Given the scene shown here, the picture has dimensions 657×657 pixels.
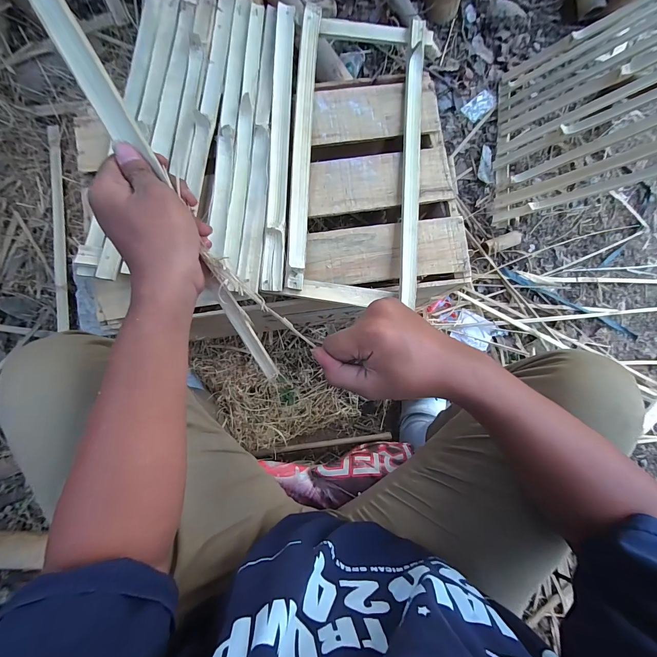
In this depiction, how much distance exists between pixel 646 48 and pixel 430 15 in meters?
0.544

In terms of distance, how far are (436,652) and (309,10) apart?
0.793 metres

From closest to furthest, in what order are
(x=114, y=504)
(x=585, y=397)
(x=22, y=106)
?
1. (x=114, y=504)
2. (x=585, y=397)
3. (x=22, y=106)

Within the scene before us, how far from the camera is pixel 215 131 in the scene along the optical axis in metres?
0.494

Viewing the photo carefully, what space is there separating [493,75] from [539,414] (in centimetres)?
107.1

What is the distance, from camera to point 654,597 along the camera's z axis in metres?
0.208

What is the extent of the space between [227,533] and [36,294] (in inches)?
34.32

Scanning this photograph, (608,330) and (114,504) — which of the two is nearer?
(114,504)

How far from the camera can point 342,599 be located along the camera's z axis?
261 mm

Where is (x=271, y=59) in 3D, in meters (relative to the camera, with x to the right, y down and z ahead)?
(-0.093, -0.441, 0.514)

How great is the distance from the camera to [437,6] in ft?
2.888

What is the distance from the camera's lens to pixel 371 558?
0.325 metres

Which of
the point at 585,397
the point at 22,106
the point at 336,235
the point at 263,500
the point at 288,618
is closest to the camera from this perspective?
the point at 288,618

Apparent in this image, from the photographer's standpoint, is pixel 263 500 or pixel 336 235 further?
pixel 336 235

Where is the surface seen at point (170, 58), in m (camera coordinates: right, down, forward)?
(-0.257, -0.439, 0.509)

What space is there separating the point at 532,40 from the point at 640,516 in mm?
1238

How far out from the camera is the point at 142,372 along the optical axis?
241 mm

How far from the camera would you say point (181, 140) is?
486mm

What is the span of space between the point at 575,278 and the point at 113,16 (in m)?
1.406

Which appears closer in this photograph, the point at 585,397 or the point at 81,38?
the point at 81,38

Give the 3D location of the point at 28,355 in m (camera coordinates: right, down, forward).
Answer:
(-0.297, 0.027, 0.307)

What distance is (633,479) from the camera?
261 mm

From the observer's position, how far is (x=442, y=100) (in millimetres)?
898
